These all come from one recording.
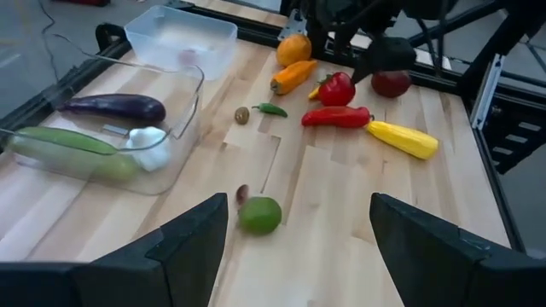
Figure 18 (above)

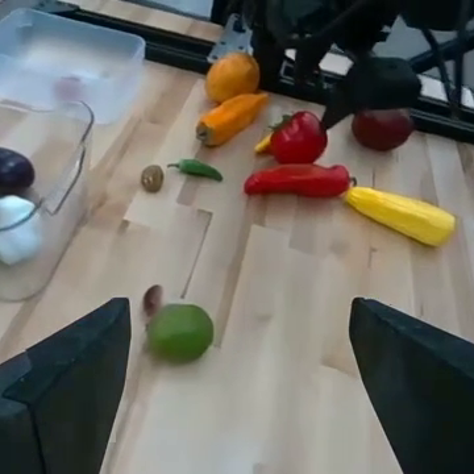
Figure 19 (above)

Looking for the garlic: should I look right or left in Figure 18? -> left
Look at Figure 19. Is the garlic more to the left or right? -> left
